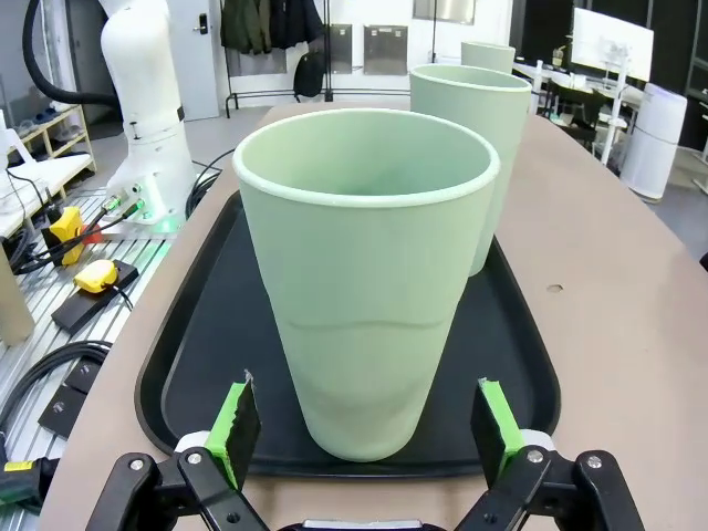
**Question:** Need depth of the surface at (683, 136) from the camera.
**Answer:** 3819 millimeters.

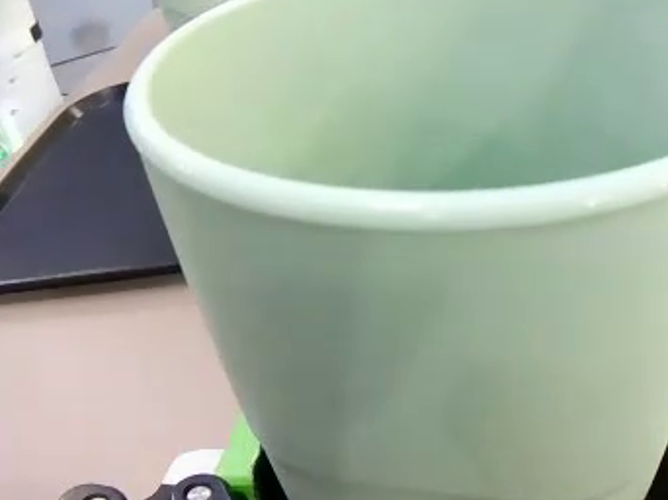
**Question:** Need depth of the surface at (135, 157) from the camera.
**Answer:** 577 millimeters.

